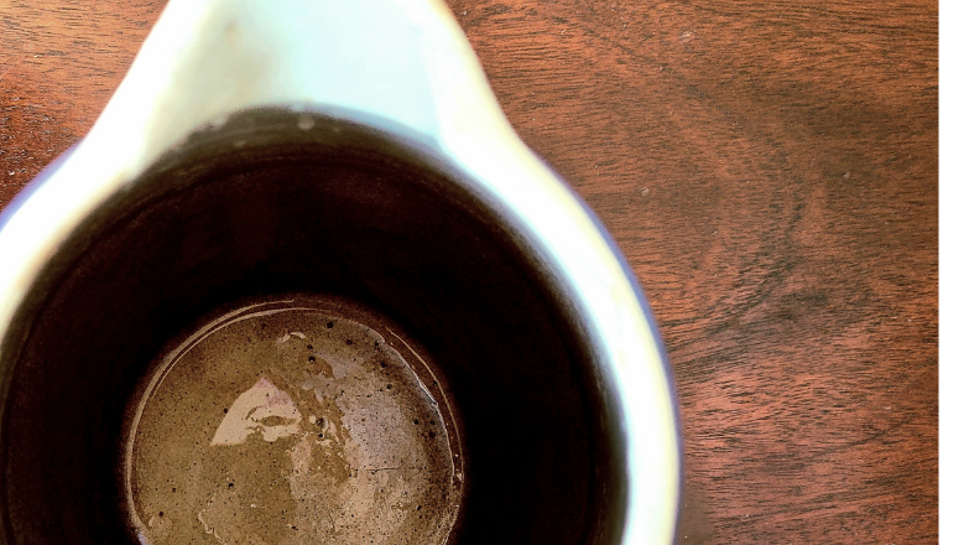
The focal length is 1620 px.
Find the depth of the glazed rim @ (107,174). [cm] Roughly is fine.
23 centimetres.
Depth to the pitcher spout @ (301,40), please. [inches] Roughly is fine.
I'd estimate 9 inches.
